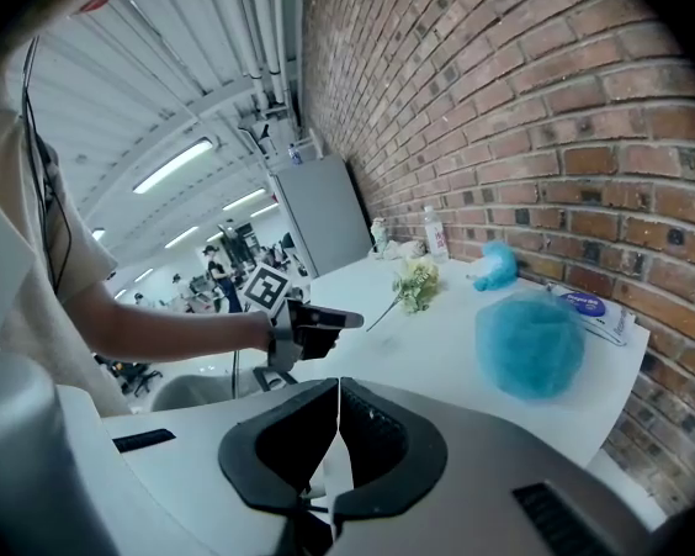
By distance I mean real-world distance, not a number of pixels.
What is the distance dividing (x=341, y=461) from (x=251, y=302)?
26.7 centimetres

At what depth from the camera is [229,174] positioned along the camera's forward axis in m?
2.876

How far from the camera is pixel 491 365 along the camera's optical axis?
236mm

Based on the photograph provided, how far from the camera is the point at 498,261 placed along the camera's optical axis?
0.427m

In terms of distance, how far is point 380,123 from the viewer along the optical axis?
2.404 ft

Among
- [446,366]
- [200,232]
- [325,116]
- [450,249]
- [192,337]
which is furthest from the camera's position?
[200,232]

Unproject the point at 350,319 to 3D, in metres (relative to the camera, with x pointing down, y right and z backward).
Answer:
(0.064, 0.005, -0.281)

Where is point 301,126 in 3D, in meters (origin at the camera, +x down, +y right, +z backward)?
(-2.101, -0.610, -2.155)

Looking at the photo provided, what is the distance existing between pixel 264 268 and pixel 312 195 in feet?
3.715

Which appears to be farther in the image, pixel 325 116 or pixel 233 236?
pixel 233 236

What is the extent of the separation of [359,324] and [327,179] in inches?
48.61

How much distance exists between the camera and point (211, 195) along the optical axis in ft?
10.326

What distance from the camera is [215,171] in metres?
2.746

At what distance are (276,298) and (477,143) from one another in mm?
605

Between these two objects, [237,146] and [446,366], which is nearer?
[446,366]

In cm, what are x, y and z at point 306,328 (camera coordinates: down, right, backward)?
(7.6, -6.2, -27.2)

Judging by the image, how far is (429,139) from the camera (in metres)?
0.535

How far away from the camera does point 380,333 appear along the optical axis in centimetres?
45.2

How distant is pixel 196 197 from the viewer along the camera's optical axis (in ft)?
9.793

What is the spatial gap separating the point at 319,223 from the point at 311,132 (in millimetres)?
1116

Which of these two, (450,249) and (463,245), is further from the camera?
(450,249)

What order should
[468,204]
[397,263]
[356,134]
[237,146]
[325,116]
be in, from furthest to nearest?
[237,146] > [325,116] > [356,134] > [397,263] > [468,204]

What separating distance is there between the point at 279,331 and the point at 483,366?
328 mm
